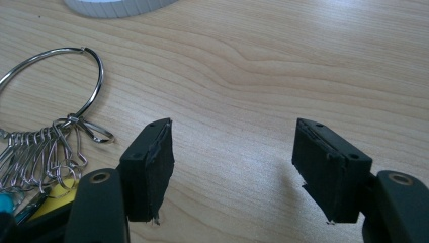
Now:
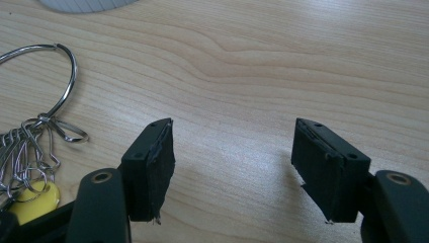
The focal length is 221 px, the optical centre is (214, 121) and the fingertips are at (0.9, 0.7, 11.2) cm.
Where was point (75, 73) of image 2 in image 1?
[102, 76]
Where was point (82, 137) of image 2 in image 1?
[108, 138]
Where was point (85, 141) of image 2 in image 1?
[111, 142]
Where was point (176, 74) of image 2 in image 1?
[199, 81]
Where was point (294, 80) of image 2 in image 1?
[315, 91]
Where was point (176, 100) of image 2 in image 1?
[199, 106]
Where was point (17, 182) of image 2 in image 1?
[48, 179]
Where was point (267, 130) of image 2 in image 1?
[288, 138]
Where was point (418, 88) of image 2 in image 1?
out of view
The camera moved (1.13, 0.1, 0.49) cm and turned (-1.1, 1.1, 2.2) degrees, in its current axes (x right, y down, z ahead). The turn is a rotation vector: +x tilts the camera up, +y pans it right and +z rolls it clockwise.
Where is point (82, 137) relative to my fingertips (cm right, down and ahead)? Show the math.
Same point in image 1: (108, 138)
Lens distortion: small
Corrected for the turn = (108, 138) rotated by (1.1, -1.1, -2.2) degrees = (104, 138)
Shift in x = 104 − 82 = 22 px
Pixels from centre = 104 − 214 = -110 px
Depth = (focal length × move right − pixels from centre × move ahead) ÷ shift = (221 × 1.13 − (-110) × 0.49) ÷ 22 = (249.73 − (-53.9)) ÷ 22 = 303.63 ÷ 22 = 13.8 cm
Right of the camera = (x − centre x) × depth ÷ focal length = (82 − 214) × 13.8 ÷ 221 = -8.2 cm
Down from the camera = (y − centre y) × depth ÷ focal length = (137 − 121) × 13.8 ÷ 221 = 1.0 cm
Offset = (right, down, depth) − fingertips = (-8.2, 1.0, 13.8) − (0.9, 0.7, 11.2) = (-9.1, 0.3, 2.6) cm
Between the fingers? no
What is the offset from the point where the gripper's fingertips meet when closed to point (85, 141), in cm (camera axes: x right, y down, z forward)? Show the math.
Same point in image 1: (111, 142)
Lens distortion: small
Corrected for the turn = (111, 142) rotated by (1.1, -1.1, -2.2) degrees = (107, 142)
Shift in x = 107 − 85 = 22 px
Pixels from centre = 107 − 214 = -107 px
Depth = (focal length × move right − pixels from centre × move ahead) ÷ shift = (221 × 1.13 − (-107) × 0.49) ÷ 22 = (249.73 − (-52.43)) ÷ 22 = 302.16 ÷ 22 = 13.7 cm
Right of the camera = (x − centre x) × depth ÷ focal length = (85 − 214) × 13.7 ÷ 221 = -8.0 cm
Down from the camera = (y − centre y) × depth ÷ focal length = (141 − 121) × 13.7 ÷ 221 = 1.2 cm
Offset = (right, down, depth) − fingertips = (-8.0, 1.2, 13.7) − (0.9, 0.7, 11.2) = (-8.9, 0.5, 2.5) cm
Between the fingers? no
